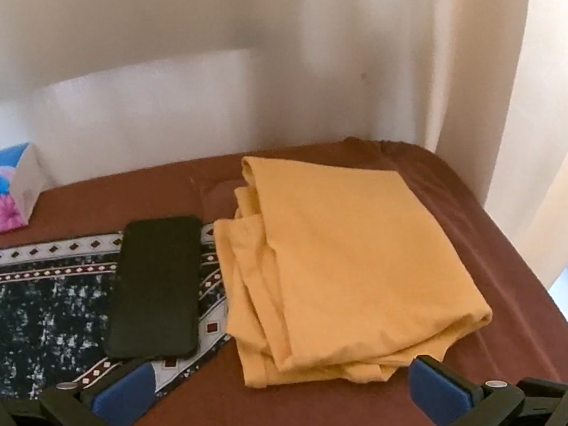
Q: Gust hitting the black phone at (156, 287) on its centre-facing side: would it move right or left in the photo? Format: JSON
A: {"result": "left"}
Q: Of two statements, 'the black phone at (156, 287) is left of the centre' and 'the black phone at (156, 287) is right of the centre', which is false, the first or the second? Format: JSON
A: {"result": "the second"}
